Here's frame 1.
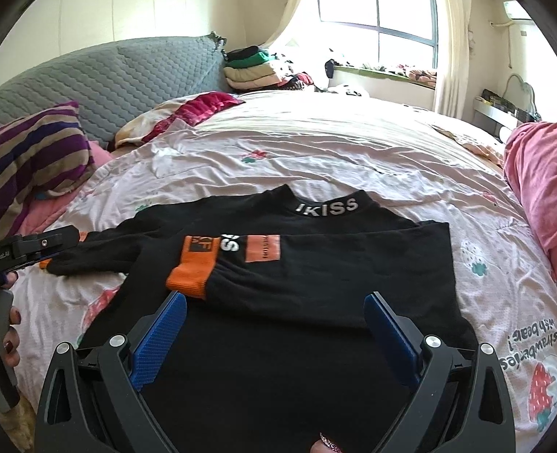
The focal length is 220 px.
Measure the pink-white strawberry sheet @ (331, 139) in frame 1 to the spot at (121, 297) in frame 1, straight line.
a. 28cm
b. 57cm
b

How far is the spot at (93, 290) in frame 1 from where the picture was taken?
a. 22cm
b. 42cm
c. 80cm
a

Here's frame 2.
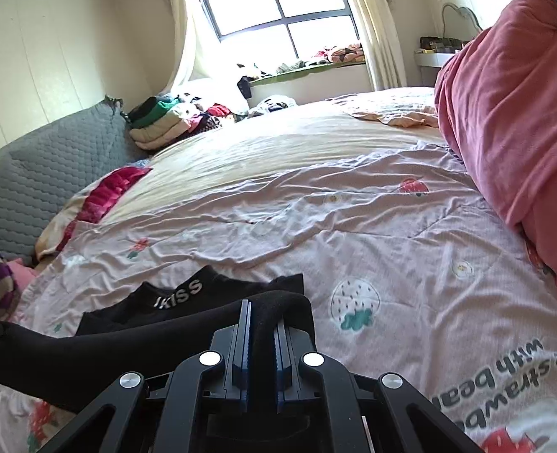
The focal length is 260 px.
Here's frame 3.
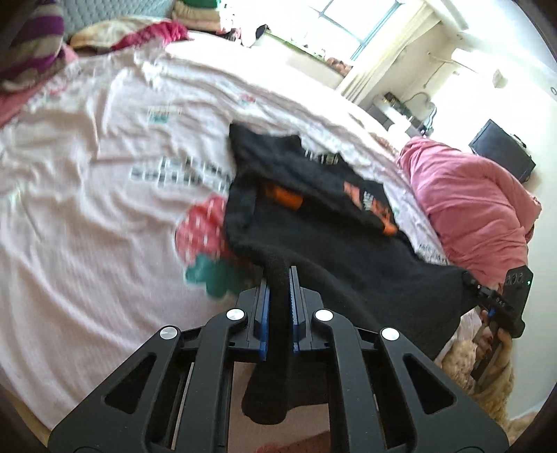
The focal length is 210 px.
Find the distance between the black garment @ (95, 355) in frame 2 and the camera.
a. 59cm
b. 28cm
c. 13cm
c

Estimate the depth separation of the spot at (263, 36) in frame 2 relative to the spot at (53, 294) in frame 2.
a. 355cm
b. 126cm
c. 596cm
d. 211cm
d

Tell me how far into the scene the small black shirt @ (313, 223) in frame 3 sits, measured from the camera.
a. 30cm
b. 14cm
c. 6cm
a

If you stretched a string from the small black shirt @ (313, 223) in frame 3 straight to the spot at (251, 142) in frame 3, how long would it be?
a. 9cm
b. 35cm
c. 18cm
c

